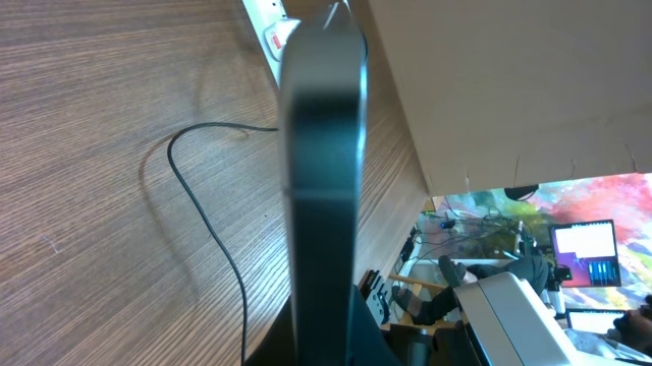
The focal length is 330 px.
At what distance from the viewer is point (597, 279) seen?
6.626ft

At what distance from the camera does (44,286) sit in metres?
0.261

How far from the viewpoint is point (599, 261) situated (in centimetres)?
197.1

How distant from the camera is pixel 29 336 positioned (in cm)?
25.1

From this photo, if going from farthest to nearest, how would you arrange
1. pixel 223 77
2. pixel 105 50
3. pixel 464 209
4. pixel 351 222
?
pixel 464 209, pixel 223 77, pixel 105 50, pixel 351 222

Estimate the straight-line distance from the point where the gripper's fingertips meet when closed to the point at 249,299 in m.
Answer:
0.352

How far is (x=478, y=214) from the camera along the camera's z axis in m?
2.282

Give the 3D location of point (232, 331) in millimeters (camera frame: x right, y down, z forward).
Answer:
(-112, 177, 391)

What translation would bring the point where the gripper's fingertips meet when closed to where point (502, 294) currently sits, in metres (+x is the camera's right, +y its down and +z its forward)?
(0.065, 0.006, 0.024)

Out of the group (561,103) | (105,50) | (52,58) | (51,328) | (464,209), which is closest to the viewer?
(51,328)

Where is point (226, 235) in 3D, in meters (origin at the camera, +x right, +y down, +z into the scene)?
(-0.121, 0.063, 0.400)

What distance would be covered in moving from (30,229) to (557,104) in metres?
0.875

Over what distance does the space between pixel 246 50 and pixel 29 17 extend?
233 mm

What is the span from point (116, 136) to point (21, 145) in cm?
7.0

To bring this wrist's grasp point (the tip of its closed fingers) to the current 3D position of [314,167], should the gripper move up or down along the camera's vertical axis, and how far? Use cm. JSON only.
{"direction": "up", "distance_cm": 3.6}

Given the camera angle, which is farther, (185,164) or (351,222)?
(185,164)

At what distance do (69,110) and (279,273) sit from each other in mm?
304

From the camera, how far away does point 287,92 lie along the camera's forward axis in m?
0.044

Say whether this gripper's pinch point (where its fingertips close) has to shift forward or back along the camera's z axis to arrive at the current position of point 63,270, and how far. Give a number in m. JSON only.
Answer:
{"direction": "forward", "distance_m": 0.177}

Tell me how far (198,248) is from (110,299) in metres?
0.095

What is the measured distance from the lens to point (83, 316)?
0.913 feet

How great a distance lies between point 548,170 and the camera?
2.538 ft

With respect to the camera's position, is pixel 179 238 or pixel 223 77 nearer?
pixel 179 238

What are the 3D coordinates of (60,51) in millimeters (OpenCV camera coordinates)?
(-234, -117, 287)

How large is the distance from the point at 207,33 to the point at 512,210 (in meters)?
2.247

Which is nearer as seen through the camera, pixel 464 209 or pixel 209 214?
pixel 209 214

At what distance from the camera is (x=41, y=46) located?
0.277 metres
